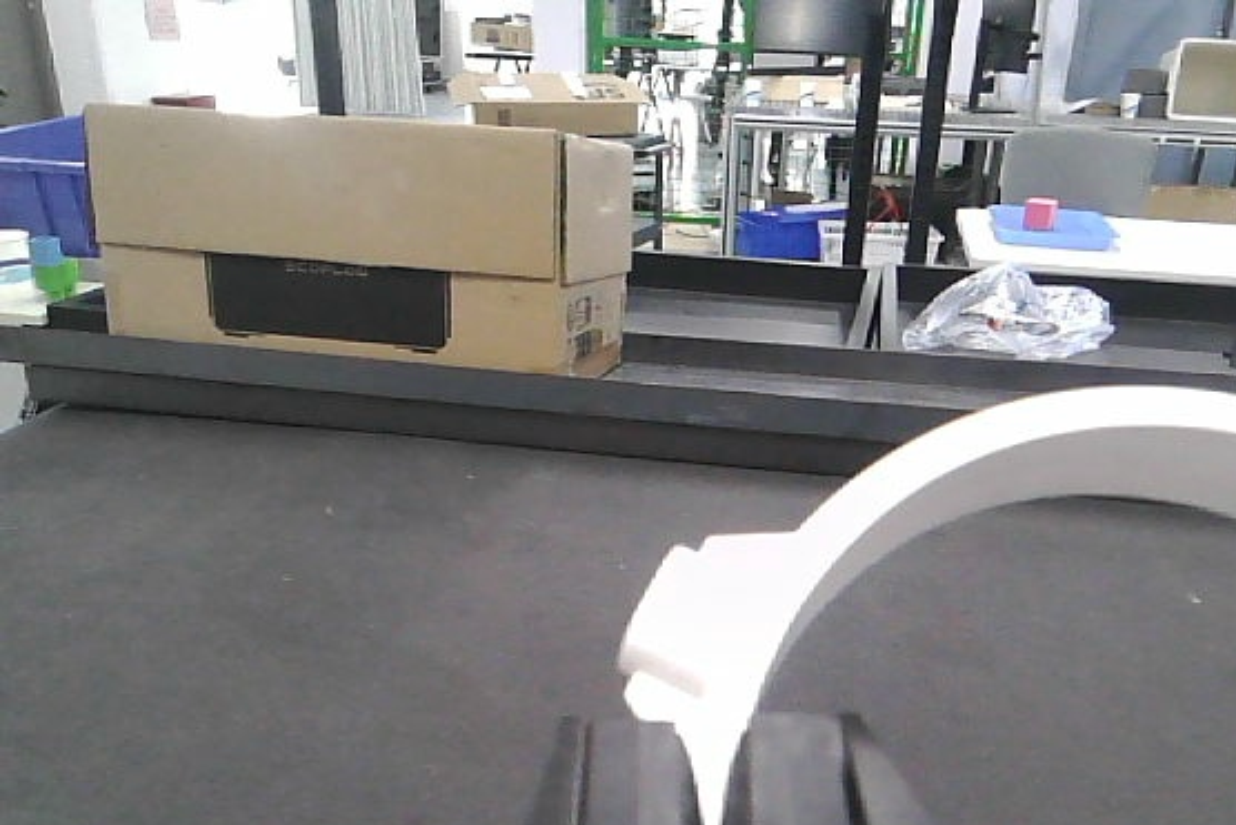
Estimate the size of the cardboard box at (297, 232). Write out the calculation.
True span ≈ 51.0 cm
Edge pixels: (97, 217), (629, 258)
Span in pixels = sqrt((629 - 97)^2 + (258 - 217)^2) = 534 px
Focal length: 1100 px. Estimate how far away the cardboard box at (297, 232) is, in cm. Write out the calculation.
Depth = focal length * true span / span in pixels = 1100 * 51.0 / 534 = 105.1 cm
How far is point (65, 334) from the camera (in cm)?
108.3
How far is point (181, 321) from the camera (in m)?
1.093
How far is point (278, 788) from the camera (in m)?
0.613
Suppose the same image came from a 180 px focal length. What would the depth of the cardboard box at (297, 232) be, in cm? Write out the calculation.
Depth = focal length * true span / span in pixels = 180 * 51.0 / 534 = 17.2 cm
